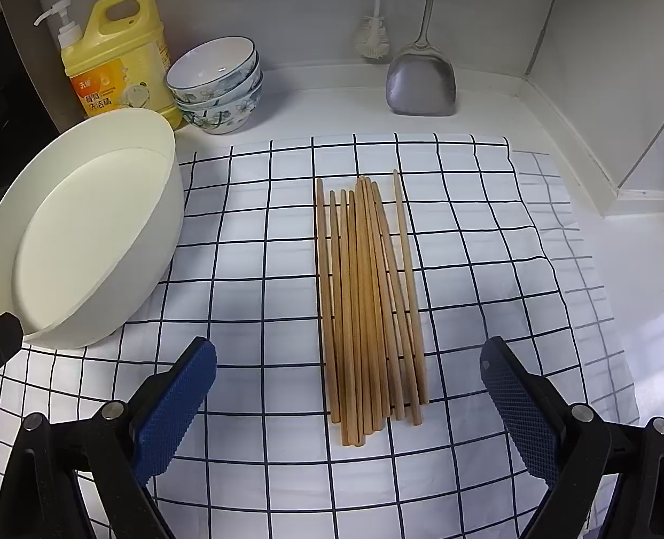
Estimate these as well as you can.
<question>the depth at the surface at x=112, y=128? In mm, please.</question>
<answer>Measured from the camera, the surface at x=112, y=128 is 319 mm away.</answer>
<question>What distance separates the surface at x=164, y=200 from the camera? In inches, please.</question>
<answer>The surface at x=164, y=200 is at a depth of 9.4 in.</answer>
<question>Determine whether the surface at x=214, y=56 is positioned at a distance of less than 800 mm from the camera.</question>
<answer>yes</answer>
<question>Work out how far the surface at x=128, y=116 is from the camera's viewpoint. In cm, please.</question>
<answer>In this image, the depth of the surface at x=128, y=116 is roughly 30.5 cm.</answer>
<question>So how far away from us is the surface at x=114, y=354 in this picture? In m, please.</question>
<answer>The estimated depth of the surface at x=114, y=354 from the camera is 0.248 m.</answer>
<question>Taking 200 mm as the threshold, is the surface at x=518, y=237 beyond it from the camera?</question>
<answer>yes</answer>
